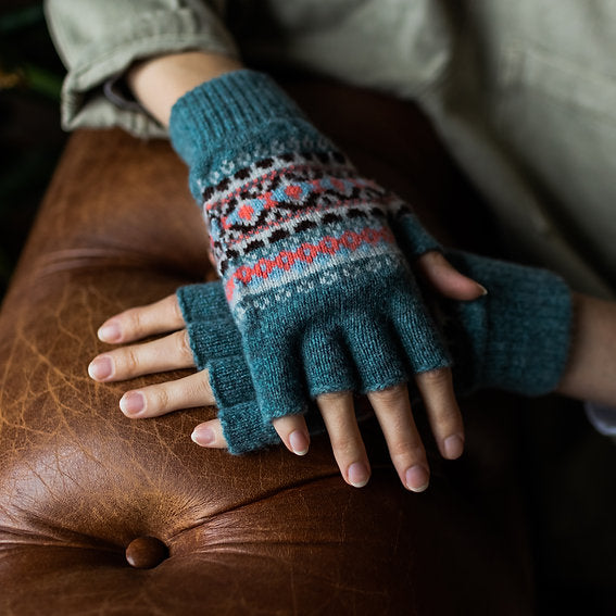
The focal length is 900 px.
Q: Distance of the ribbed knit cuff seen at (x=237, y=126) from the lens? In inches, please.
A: About 16.8 in.
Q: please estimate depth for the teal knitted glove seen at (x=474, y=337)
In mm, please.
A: About 427 mm.
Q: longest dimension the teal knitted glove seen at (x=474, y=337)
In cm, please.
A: About 17.9 cm.
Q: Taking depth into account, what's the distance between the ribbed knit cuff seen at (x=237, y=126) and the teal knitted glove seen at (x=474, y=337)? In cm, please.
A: About 15.0 cm.
